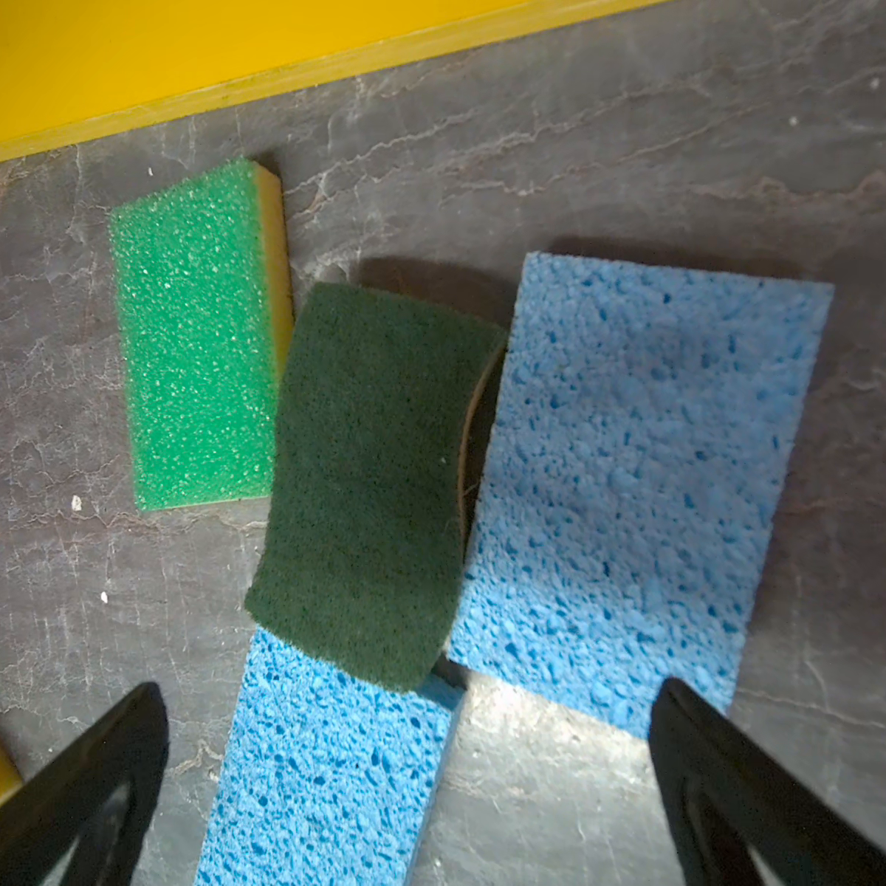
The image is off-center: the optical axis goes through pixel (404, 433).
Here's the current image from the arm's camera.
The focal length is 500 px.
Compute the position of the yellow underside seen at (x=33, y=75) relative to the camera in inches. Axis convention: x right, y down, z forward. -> (-6.7, -6.1, 9.1)
